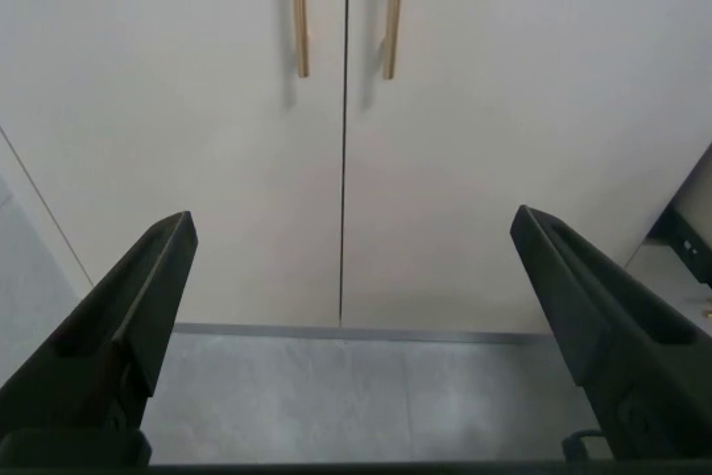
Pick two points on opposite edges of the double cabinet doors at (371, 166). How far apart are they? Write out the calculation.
Real size ≈ 78.5 cm
Endpoints: (24, 166), (692, 166)
Size in pixels = 692 - 24 = 668 px
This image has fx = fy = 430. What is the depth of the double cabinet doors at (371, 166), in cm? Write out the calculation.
Distance from the camera = focal length · real size / size in pixels = 430 · 78.5 / 668 = 50.5 cm
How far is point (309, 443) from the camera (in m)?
0.69
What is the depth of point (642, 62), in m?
0.40
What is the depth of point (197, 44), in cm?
40.2
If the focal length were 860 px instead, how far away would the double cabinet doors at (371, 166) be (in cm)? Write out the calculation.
Distance from the camera = focal length · real size / size in pixels = 860 · 78.5 / 668 = 101.1 cm
